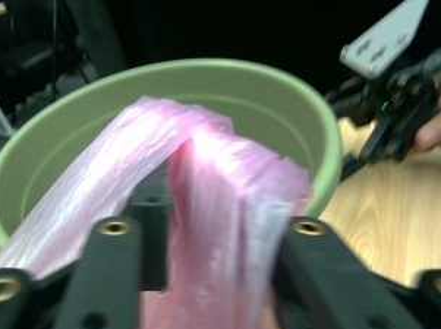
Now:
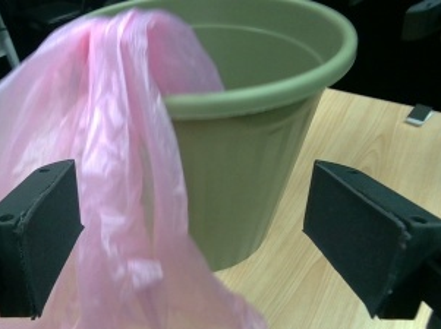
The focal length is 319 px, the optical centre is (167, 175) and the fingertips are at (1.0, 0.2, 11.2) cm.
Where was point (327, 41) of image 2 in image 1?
[311, 127]
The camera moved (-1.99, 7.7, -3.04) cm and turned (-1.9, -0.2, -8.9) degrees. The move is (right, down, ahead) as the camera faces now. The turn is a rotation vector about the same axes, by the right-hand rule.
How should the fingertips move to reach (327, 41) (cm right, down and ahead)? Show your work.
In image 1: (311, 127)
Lens distortion: small
Corrected for the turn = (311, 127) rotated by (1.9, 0.2, 8.9) degrees = (320, 139)
Disparity in y = 139 - 41 = 98 px
Pixels from centre = 139 - 175 = -36 px
Depth = (focal length * move down - pixels from centre * move ahead) / disparity = (319 * 7.7 - (-36) * (-3.04)) / 98 = (2456.3 - 109.44) / 98 = 2346.86 / 98 = 23.9 cm
Right of the camera ~ 12.1 cm
Down from the camera ~ -10.2 cm
Offset = (right, down, depth) - fingertips = (12.1, -10.2, 23.9) - (1.0, 0.2, 11.2) = (11.1, -10.4, 12.7) cm
Between the fingers? no
